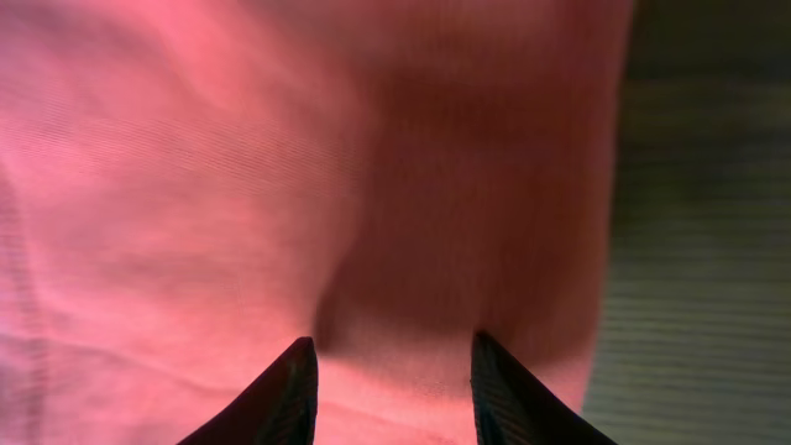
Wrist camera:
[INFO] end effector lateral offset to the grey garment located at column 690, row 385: 9.1 centimeters to the right.
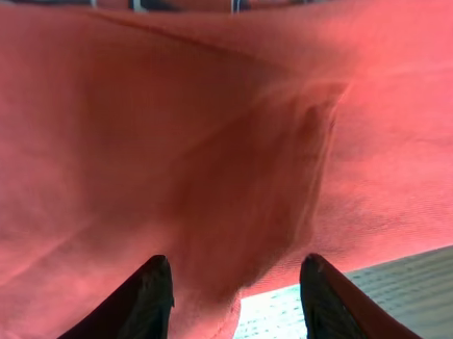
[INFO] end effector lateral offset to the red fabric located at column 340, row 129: 4.1 centimeters to the right.
